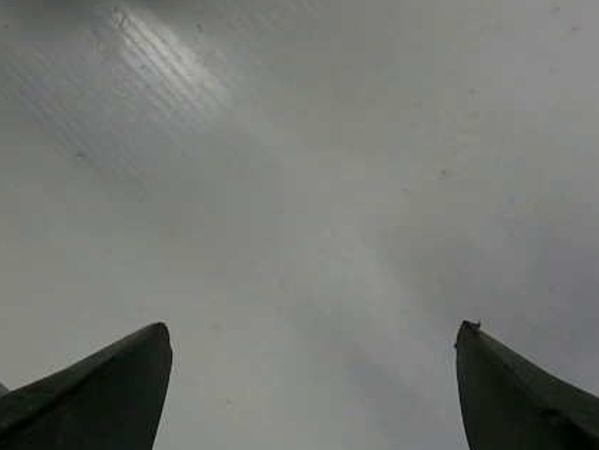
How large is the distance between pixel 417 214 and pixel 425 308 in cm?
4.4

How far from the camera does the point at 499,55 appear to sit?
21.8 centimetres

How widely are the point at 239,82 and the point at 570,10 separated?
13.1 centimetres

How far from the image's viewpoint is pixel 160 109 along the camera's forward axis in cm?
25.0

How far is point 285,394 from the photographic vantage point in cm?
27.8

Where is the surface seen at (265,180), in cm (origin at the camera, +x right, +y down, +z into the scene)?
(-1.5, -1.9, 25.0)

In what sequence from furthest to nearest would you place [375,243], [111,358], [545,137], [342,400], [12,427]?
[342,400] > [375,243] > [545,137] > [111,358] > [12,427]

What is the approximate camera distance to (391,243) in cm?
24.7

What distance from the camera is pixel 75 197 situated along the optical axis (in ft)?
0.885

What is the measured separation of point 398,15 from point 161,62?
9.9 centimetres

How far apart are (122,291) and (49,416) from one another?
0.196 metres

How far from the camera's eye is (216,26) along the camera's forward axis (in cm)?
23.6

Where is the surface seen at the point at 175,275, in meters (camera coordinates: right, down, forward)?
(-0.058, 0.024, 0.271)

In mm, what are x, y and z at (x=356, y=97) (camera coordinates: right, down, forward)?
(23, -52, 233)

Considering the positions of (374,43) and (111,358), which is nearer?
(111,358)

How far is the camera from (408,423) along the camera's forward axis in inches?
10.62

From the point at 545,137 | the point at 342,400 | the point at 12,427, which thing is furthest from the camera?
the point at 342,400

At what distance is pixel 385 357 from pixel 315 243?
0.064 meters

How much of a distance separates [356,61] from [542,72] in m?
0.072

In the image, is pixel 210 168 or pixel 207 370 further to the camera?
pixel 207 370

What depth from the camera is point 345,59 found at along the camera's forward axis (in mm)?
230

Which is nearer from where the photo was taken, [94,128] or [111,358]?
[111,358]

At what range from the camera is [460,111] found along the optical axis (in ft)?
0.742
